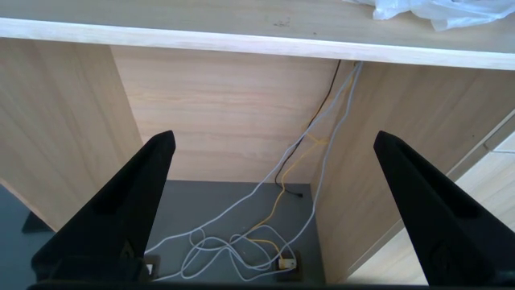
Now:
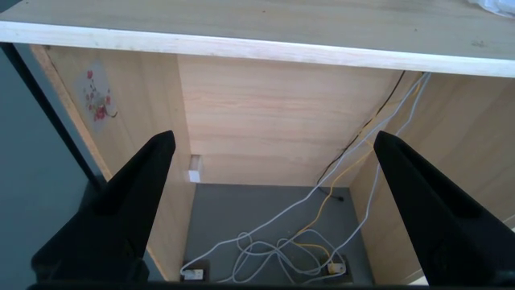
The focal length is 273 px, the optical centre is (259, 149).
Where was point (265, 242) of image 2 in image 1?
[218, 238]
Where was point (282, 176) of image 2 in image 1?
[240, 172]
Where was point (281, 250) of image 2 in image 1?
[232, 245]
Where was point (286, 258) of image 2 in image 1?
[237, 253]
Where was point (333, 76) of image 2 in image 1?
[268, 69]
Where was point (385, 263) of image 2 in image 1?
[333, 258]
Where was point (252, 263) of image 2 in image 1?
[202, 258]
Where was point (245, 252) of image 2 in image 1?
[196, 247]
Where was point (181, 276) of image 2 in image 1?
hidden
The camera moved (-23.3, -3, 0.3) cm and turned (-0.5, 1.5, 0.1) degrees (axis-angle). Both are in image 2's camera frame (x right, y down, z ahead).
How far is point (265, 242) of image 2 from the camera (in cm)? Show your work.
In image 1: (218, 238)
Lens distortion: small
With the camera's turn undone = (218, 238) rotated by (0.5, -1.5, -0.1) degrees = (211, 236)
Disparity in x = 211 − 265 = -54 px
Pixels from centre = 211 − 259 = -48 px
Depth = (focal length × move right − pixels from centre × move ahead) / disparity = (273 × (-23.3) − (-48) × 0.3) / (-54) = (-6360.9 − (-14.4)) / (-54) = -6346.5 / (-54) = 117.5 cm
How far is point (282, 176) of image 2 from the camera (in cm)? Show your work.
In image 1: (240, 172)
Lens distortion: small
With the camera's turn undone = (240, 172) rotated by (0.5, -1.5, -0.1) degrees = (233, 170)
Disparity in x = 233 − 282 = -49 px
Pixels from centre = 233 − 259 = -26 px
Depth = (focal length × move right − pixels from centre × move ahead) / disparity = (273 × (-23.3) − (-26) × 0.3) / (-49) = (-6360.9 − (-7.8)) / (-49) = -6353.1 / (-49) = 129.7 cm
